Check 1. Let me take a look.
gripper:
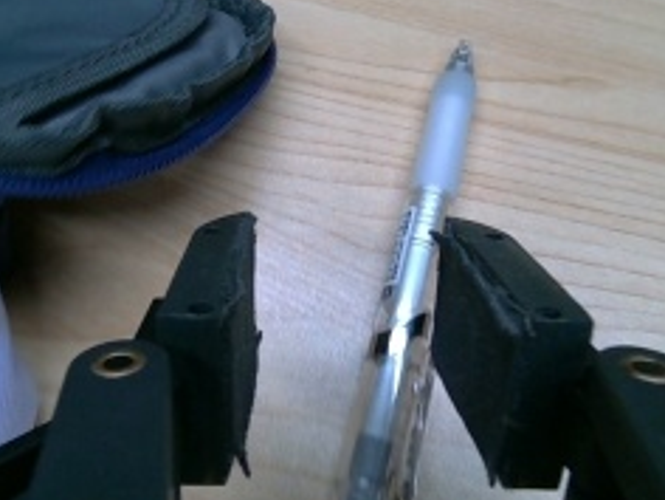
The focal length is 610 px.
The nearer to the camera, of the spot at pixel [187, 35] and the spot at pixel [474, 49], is the spot at pixel [187, 35].
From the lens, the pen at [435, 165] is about 15 cm away.
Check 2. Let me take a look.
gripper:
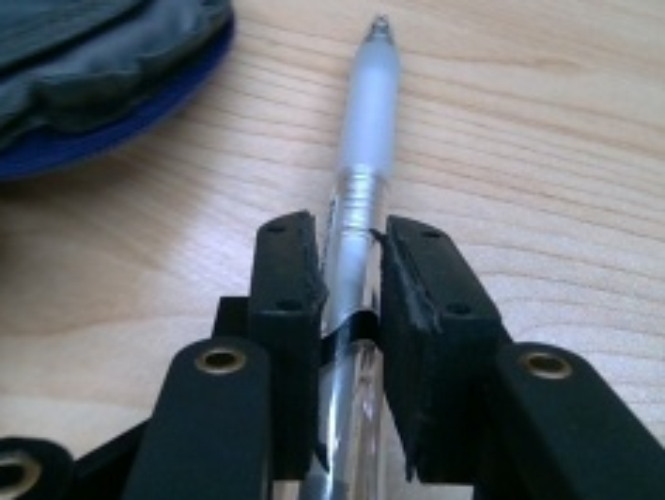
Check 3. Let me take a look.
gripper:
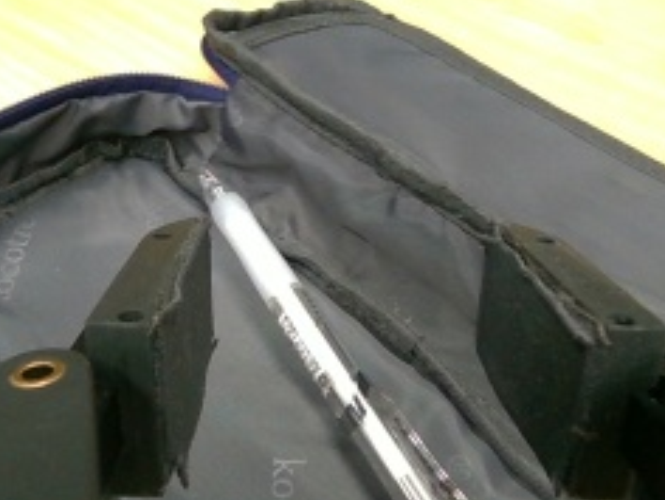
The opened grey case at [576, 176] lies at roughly 20 cm from the camera.
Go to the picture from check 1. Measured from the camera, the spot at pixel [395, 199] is 15 cm away.
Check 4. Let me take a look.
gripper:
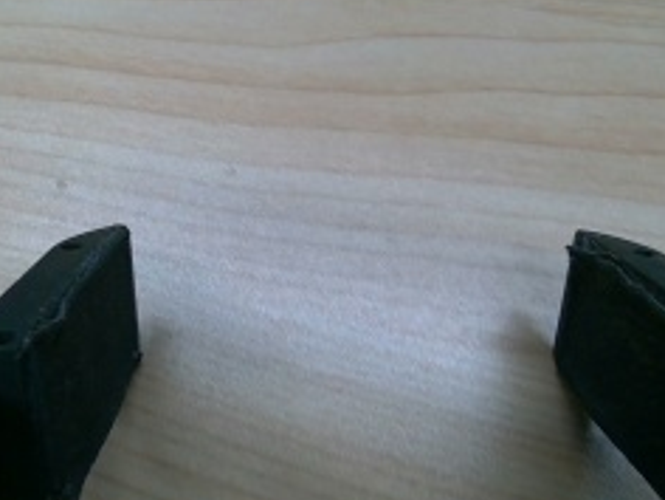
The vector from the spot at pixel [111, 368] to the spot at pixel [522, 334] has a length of 7 cm.
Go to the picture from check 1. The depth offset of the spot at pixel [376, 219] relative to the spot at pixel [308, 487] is 3 cm.
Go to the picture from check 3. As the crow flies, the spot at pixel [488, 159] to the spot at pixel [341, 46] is 8 cm.
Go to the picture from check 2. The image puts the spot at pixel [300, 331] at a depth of 8 cm.
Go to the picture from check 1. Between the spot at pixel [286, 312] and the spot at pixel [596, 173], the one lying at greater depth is the spot at pixel [596, 173].
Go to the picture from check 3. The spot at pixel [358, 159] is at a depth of 18 cm.
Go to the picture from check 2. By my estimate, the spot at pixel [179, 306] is 13 cm from the camera.
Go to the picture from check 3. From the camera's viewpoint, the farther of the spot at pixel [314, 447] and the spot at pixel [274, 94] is the spot at pixel [274, 94].
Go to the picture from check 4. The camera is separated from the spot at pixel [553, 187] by 12 cm.
